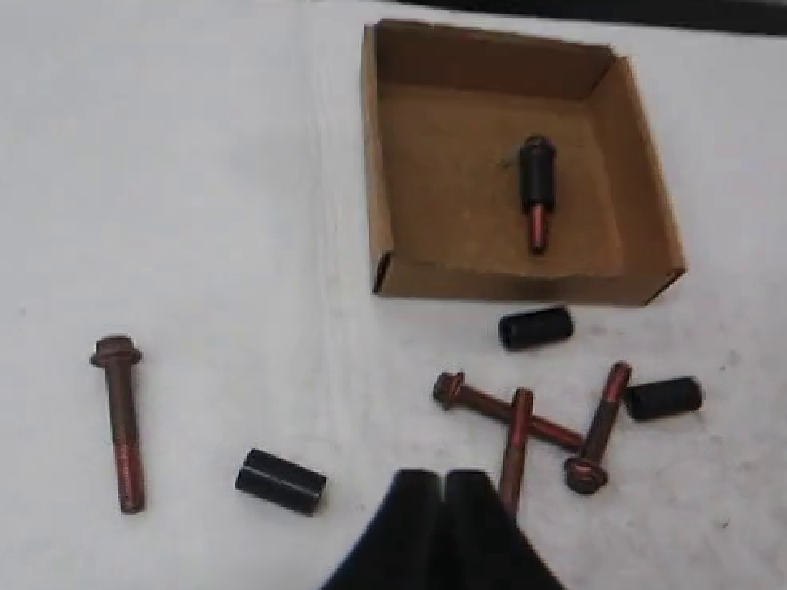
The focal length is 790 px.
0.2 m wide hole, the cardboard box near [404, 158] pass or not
yes
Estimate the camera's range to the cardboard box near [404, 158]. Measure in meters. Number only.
0.432
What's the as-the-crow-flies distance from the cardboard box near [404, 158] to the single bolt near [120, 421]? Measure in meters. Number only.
0.202
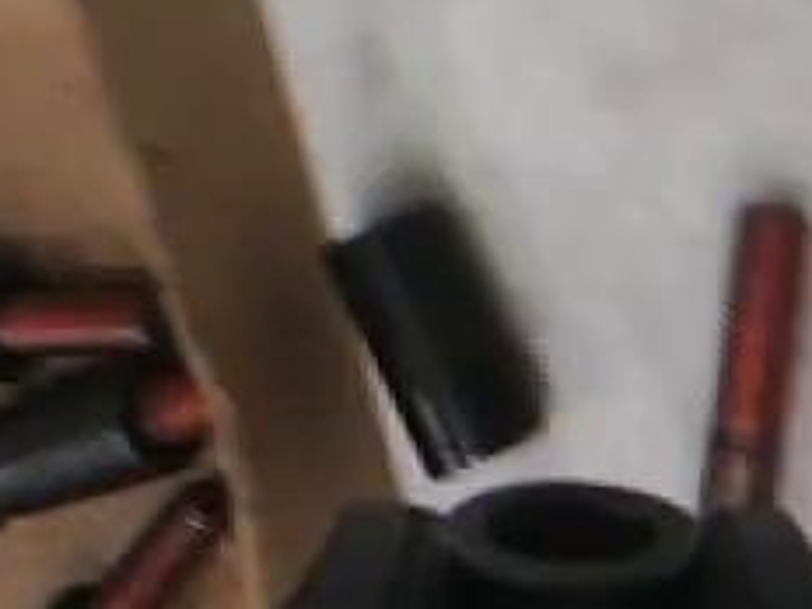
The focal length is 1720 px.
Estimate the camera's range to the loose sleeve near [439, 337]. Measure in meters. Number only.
0.224
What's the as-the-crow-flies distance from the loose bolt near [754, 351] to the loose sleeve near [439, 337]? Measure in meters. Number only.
0.042
